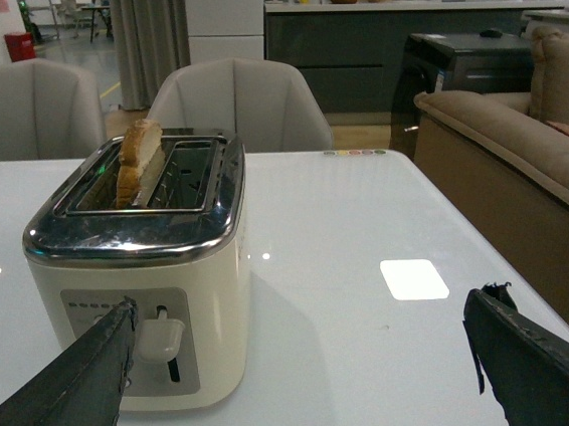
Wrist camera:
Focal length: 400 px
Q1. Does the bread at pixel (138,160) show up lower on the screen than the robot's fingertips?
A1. No.

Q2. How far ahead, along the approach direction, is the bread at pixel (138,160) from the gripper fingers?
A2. Approximately 23.4 cm.

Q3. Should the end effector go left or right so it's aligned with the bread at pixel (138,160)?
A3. Left.

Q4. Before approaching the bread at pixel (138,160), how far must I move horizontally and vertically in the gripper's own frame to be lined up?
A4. 10.3 cm left, then 5.8 cm down.

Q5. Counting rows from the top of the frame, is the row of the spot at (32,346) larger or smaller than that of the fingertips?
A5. Larger.

